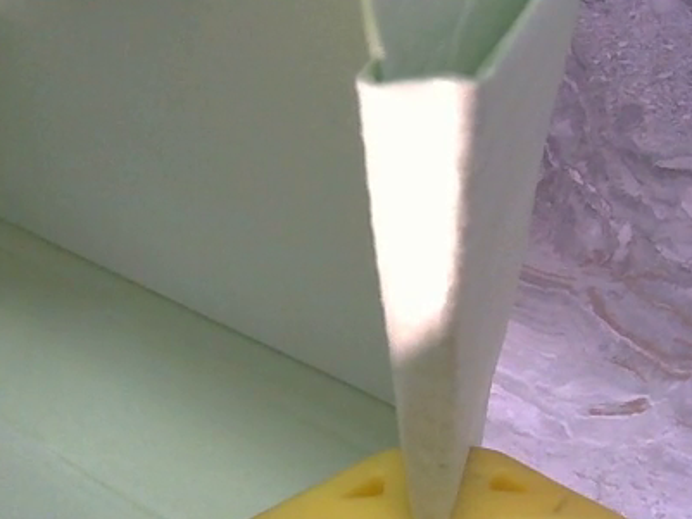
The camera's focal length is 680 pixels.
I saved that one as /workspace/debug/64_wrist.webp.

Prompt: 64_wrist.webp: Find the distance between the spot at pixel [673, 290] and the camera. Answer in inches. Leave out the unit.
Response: 10.4

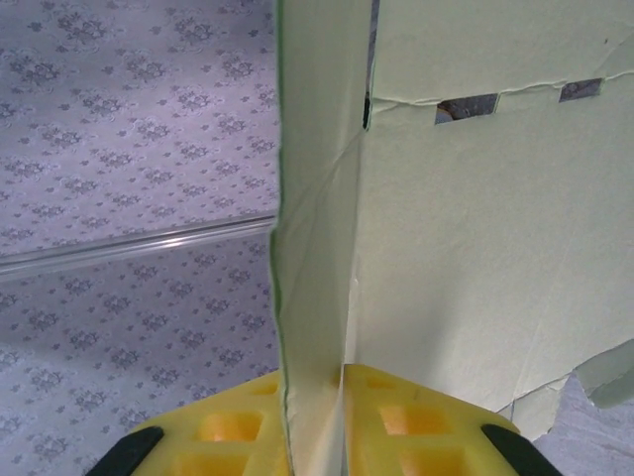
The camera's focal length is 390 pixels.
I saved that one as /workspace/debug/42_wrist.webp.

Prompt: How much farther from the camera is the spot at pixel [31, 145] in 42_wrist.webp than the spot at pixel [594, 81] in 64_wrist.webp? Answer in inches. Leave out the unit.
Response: 11.4

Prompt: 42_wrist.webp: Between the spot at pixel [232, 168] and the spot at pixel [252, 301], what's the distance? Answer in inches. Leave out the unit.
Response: 11.9

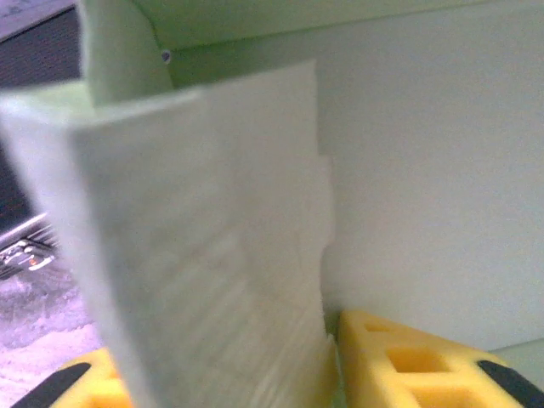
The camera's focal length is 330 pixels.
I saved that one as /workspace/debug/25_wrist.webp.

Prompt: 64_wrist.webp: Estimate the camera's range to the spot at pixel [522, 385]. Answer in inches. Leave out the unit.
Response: 10.8

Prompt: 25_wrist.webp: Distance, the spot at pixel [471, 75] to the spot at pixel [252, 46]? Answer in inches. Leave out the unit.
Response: 2.2

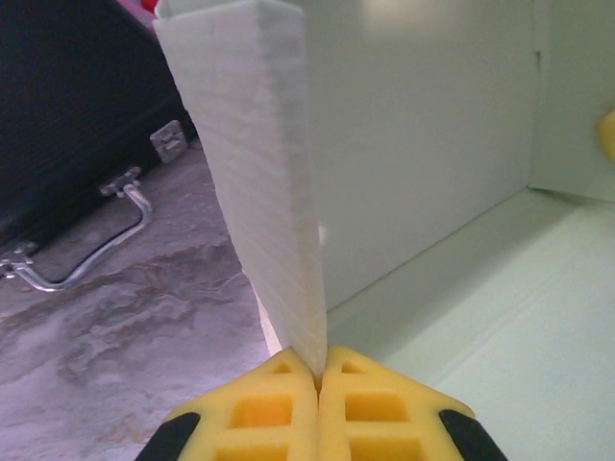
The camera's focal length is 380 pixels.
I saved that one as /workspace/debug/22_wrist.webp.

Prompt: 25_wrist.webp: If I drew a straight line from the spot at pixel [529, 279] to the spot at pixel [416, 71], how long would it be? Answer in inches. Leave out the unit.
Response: 3.2

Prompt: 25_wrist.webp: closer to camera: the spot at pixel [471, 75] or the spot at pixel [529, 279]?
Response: spot at pixel [471, 75]

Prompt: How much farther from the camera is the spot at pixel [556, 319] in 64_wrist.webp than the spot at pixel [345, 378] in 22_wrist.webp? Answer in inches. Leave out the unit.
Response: 7.9

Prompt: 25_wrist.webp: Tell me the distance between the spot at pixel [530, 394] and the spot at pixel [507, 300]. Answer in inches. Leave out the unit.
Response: 2.6

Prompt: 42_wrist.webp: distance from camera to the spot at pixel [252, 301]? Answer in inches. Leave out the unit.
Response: 34.4

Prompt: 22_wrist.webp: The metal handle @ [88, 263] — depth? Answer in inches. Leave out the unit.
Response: 11.8

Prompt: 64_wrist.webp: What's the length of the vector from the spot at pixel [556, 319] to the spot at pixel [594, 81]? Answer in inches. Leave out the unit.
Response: 4.1

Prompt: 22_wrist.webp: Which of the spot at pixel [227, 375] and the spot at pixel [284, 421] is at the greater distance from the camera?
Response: spot at pixel [227, 375]

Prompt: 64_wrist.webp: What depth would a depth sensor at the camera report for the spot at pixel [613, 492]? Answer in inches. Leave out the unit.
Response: 10.3

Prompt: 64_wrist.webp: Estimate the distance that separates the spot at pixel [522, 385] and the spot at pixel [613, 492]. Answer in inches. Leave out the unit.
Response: 2.2

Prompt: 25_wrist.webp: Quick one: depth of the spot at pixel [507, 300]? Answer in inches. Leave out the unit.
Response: 4.3

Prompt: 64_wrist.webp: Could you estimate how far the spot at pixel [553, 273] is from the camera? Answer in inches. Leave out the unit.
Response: 10.9

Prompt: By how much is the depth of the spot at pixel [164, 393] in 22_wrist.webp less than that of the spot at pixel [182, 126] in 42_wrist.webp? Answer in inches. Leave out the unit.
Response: 14.4

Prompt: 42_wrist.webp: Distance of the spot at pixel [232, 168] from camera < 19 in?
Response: No.

